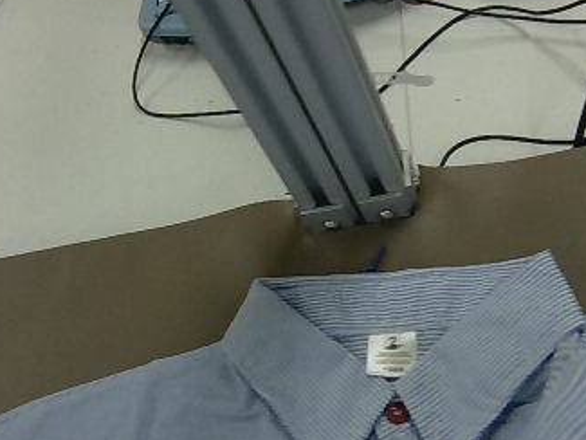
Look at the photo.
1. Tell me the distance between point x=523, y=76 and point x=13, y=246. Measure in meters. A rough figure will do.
0.45 m or so.
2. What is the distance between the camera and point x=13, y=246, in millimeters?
Depth: 733 mm.
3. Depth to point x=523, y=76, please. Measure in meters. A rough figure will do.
Around 0.64 m.
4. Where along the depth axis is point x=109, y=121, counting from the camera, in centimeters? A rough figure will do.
Maybe 78 cm.
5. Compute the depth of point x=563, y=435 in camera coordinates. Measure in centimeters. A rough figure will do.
Depth: 20 cm.
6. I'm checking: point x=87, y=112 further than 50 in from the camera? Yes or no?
no
